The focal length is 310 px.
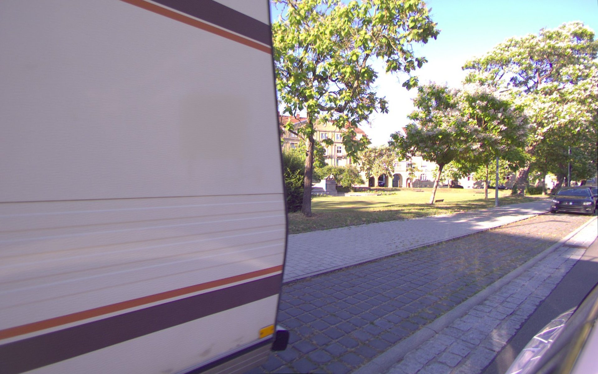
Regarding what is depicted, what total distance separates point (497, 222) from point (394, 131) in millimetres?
6680

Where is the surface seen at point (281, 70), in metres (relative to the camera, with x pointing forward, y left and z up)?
(1.43, 0.06, 0.50)

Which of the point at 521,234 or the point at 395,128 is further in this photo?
the point at 395,128

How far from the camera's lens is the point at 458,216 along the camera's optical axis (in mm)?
12698

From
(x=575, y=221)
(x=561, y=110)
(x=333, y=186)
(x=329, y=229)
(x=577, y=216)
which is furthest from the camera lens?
(x=333, y=186)

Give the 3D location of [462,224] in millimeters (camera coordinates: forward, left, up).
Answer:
(10563, -5711, -1351)

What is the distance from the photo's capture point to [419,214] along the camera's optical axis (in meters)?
12.8

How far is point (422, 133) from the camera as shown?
14340 mm

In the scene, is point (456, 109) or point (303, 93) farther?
point (456, 109)

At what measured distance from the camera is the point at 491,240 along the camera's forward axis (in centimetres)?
816

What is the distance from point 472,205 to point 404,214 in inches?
285

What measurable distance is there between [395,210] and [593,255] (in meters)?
6.61

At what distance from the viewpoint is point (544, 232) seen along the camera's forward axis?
986cm

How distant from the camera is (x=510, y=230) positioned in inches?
392

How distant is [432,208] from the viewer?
47.7 ft

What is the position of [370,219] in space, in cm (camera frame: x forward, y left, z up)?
(1047, -256, -118)

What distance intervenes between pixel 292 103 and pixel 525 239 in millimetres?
9573

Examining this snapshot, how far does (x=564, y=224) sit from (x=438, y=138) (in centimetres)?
628

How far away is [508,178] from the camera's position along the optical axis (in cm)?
7568

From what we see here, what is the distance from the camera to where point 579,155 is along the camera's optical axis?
4131 centimetres

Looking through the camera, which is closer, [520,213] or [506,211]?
[520,213]

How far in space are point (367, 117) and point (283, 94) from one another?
424 inches

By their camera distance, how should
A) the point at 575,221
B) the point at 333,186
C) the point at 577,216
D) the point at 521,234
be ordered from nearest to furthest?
the point at 521,234 < the point at 575,221 < the point at 577,216 < the point at 333,186
